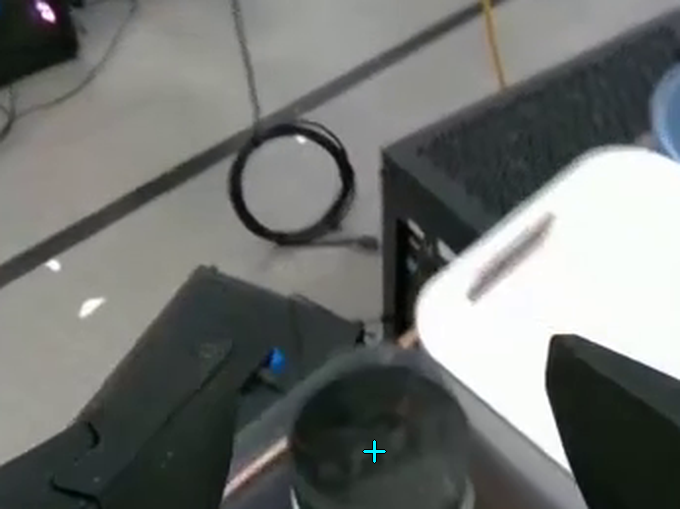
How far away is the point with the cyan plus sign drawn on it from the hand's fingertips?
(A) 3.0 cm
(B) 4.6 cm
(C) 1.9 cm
(B) 4.6 cm

